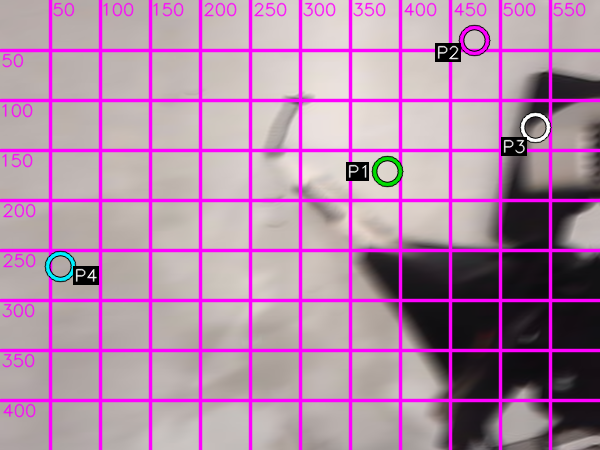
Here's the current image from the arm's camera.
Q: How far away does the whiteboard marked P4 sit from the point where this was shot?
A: about 29.0 cm
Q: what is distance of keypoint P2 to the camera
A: about 38.2 cm
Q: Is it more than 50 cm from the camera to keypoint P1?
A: no
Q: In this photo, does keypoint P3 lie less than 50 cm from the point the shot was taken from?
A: yes
